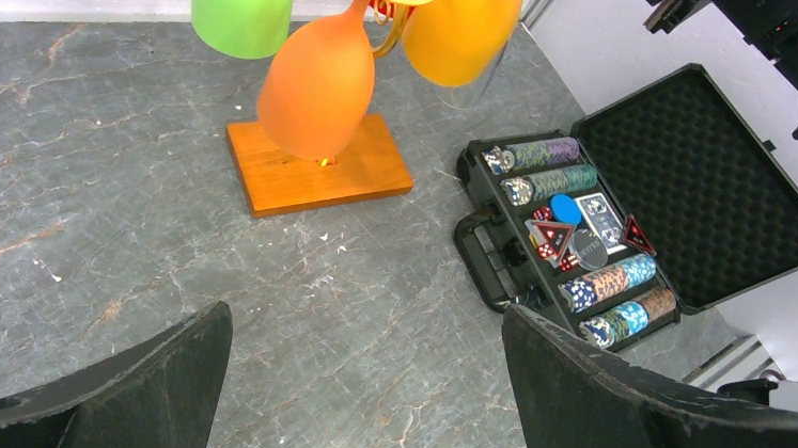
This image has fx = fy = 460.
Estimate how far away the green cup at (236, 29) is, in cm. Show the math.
True span ≈ 7.7 cm
Edge pixels: (194, 29), (288, 29)
Span in the image = 288 − 194 = 94 px
Depth = focal length × true span ÷ span in the image = 460 × 7.7 ÷ 94 = 37.7 cm
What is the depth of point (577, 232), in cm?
61.8
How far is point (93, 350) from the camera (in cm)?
40.8
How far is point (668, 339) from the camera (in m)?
0.682
